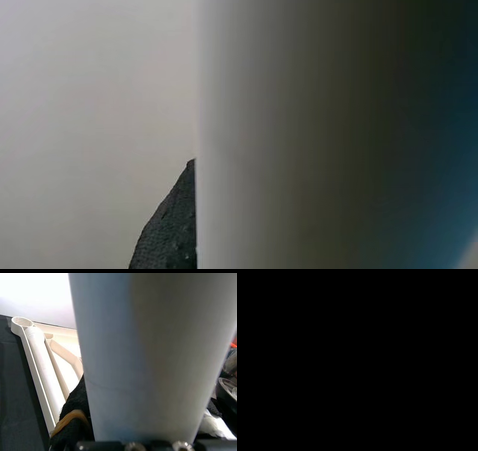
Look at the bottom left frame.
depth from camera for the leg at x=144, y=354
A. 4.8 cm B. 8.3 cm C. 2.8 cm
A.
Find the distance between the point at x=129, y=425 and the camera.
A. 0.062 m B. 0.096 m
A.
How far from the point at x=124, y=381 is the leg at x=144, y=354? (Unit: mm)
13 mm
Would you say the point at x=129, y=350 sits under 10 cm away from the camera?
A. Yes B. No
A.
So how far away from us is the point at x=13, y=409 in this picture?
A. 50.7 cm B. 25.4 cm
B.
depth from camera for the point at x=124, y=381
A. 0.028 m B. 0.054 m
B.
